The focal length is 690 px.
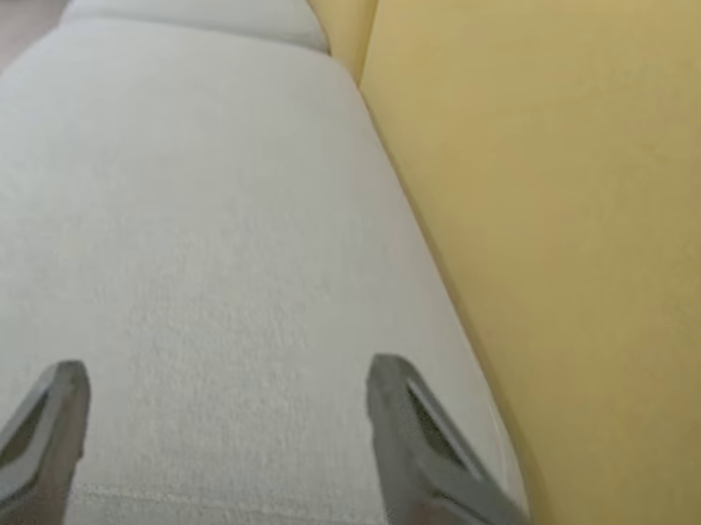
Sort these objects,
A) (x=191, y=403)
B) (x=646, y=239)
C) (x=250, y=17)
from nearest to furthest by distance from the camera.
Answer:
(x=191, y=403) < (x=646, y=239) < (x=250, y=17)

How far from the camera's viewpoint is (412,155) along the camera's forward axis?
953 mm

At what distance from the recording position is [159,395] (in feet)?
1.338

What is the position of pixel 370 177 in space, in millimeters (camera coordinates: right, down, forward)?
(19, -95, 810)

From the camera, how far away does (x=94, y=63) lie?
0.960m

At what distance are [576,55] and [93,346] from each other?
44.3 cm

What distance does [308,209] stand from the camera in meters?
0.681

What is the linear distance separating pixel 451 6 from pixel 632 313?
22.49 inches

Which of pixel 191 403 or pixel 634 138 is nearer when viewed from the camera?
pixel 191 403

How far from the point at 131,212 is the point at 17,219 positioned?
0.096m

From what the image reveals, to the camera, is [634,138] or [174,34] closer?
[634,138]

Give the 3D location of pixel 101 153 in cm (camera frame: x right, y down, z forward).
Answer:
(-25.1, -11.2, 68.1)

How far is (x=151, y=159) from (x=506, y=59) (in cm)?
36.2

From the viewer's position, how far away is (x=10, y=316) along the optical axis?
0.430 m

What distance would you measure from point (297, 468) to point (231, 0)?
4.470ft

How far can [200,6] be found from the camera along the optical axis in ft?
4.736

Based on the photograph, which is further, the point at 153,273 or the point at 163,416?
the point at 153,273

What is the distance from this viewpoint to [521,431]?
559 mm

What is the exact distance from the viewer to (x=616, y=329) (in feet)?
1.598

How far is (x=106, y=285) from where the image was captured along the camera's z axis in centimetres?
48.0

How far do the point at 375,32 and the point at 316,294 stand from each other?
85.7 cm

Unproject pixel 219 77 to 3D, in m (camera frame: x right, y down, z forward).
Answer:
(-0.189, -0.266, 1.006)

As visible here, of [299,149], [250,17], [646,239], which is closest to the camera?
[646,239]
